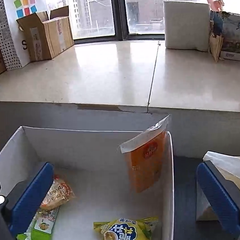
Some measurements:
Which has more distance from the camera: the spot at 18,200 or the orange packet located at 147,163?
the orange packet located at 147,163
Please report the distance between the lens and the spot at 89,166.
0.341 meters
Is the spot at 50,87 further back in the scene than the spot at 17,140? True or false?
true
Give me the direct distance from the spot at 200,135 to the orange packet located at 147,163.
0.137 meters
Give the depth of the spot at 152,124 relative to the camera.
0.324 meters
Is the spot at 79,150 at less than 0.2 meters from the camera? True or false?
false
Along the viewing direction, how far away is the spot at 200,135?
0.312 meters
